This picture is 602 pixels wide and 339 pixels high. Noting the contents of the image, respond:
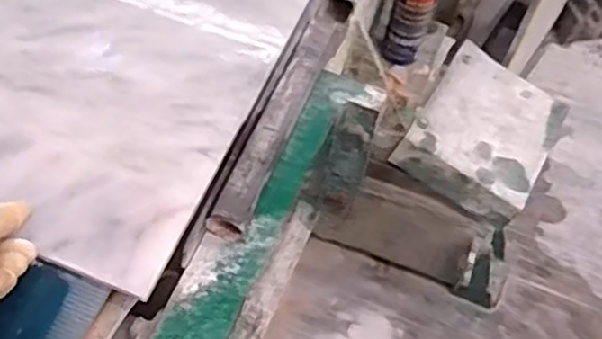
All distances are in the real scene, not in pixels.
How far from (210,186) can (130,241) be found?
88 millimetres

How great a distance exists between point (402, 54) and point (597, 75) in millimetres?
819

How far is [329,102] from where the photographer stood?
0.719 m

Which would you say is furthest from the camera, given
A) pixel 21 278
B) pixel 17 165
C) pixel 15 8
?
pixel 15 8

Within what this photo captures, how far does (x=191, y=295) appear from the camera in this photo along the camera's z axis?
1.901 ft

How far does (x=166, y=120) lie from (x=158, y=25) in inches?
4.59

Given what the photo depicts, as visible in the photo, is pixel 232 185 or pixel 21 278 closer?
pixel 21 278

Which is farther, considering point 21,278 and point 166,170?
point 166,170

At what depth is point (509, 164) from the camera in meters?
1.164

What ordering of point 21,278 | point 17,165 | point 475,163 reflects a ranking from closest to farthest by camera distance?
point 21,278, point 17,165, point 475,163

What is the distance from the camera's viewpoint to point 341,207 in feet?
2.820

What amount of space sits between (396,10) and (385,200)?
32.2cm

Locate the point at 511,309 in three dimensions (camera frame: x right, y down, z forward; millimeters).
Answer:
(415, 285, 1383)

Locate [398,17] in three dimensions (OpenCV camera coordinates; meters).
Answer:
(0.146, -0.232, 1.129)

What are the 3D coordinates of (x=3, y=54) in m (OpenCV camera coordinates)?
(-0.300, -0.114, 0.677)

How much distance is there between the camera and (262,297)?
2.721 ft

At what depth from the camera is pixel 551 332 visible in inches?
53.45

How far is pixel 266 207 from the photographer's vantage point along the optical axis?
64.1 cm

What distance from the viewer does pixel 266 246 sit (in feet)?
2.022

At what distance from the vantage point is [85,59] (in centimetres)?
67.2

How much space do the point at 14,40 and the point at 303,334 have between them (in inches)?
33.14

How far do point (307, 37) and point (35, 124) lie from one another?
0.285m
